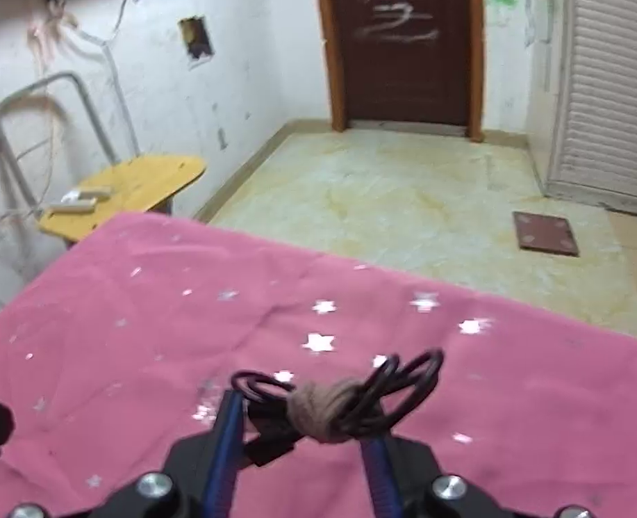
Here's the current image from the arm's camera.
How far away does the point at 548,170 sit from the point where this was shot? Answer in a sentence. The point at 548,170 has a depth from the camera of 5.7 ft.
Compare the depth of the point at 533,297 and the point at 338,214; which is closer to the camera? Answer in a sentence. In the depth comparison of the point at 533,297 and the point at 338,214, the closer one is the point at 533,297.
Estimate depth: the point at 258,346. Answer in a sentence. In this image, the depth of the point at 258,346 is roughly 0.8 ft.
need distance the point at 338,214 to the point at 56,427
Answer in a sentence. The actual distance between the point at 338,214 and the point at 56,427 is close to 5.4 ft.
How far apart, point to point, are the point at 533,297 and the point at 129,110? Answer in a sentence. The distance from the point at 533,297 to the point at 129,110 is 4.9 ft.
